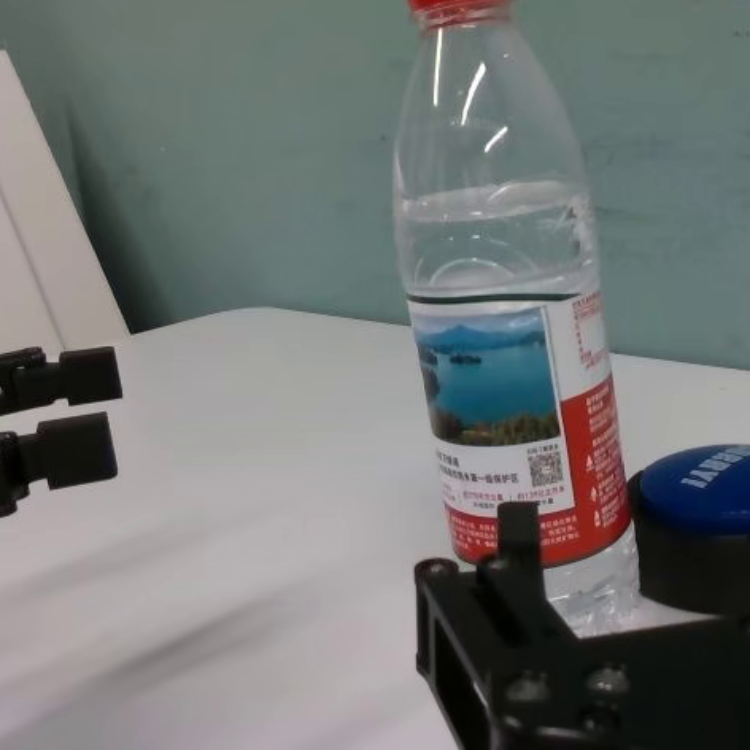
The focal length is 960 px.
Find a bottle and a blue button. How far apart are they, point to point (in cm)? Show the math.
Bottle: pixel (494, 221), depth ≈ 28.2 cm
Blue button: pixel (717, 488), depth ≈ 34.5 cm
Offset in the image plane ≈ 11.7 cm
Depth offset = 34.5 − 28.2 = 6.3 cm
Distance = √(offset in the image plane² + depth offset²) = √(11.7² + 6.3²) = 13.3 cm
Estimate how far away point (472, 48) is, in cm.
28.4
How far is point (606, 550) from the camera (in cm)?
31.4
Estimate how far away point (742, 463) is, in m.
0.36
